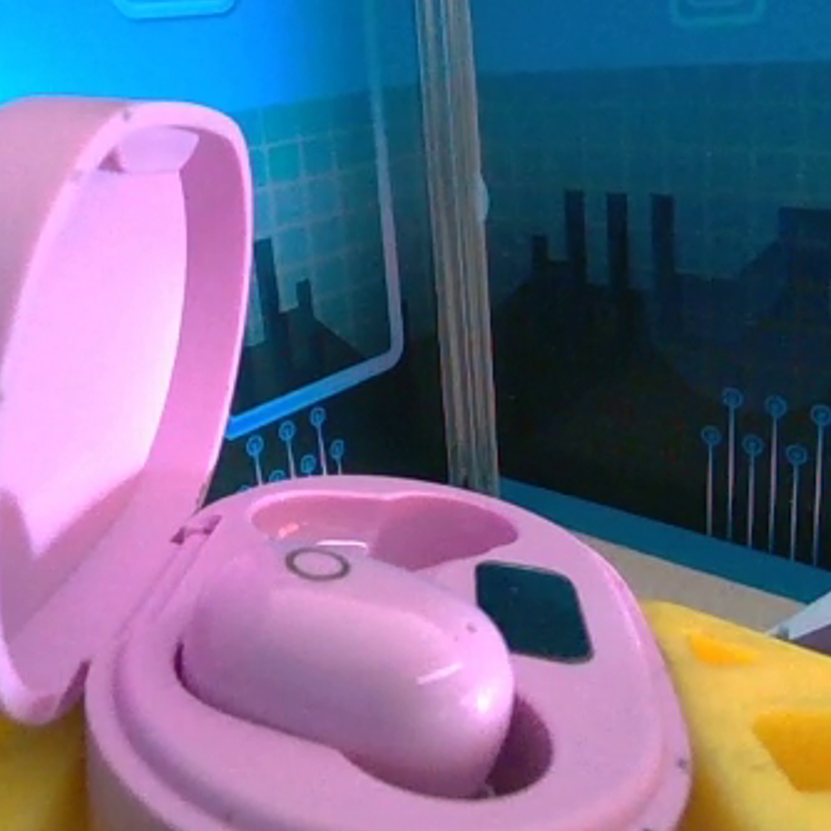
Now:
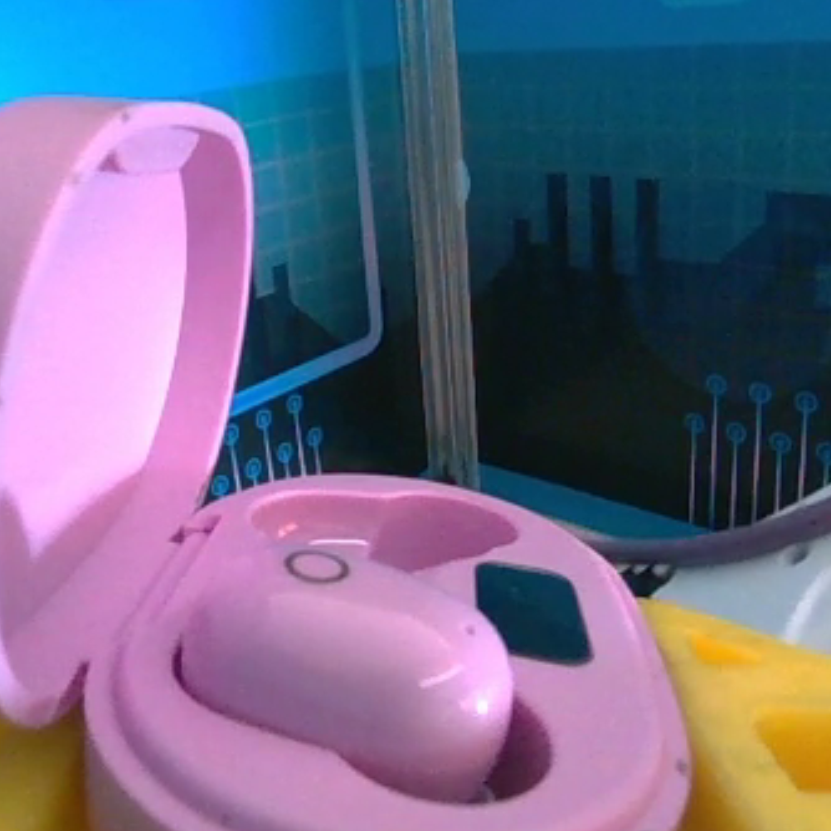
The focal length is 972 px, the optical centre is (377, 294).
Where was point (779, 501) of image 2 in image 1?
[796, 514]
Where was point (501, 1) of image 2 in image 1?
[518, 23]
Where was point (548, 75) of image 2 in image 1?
[565, 95]
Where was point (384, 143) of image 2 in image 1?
[405, 161]
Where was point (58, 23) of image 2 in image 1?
[91, 47]
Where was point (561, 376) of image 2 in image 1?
[579, 390]
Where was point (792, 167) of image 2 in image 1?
[804, 183]
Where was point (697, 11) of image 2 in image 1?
[710, 31]
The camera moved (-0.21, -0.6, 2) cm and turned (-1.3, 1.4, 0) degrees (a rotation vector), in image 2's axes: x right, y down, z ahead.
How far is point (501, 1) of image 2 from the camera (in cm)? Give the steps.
In image 1: (518, 23)
Lens distortion: small
With the camera's turn undone = (518, 23) rotated by (1.3, -1.4, 0) degrees = (495, 0)
Parallax in x = 495 − 501 = -6 px, too small to triangulate
Depth ≈ 83.5 cm
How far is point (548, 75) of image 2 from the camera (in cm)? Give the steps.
In image 1: (565, 95)
Lens distortion: small
With the camera's turn undone = (565, 95) rotated by (1.3, -1.4, 0) degrees = (541, 73)
Parallax in x = 541 − 548 = -7 px, too small to triangulate
Depth ≈ 82.7 cm
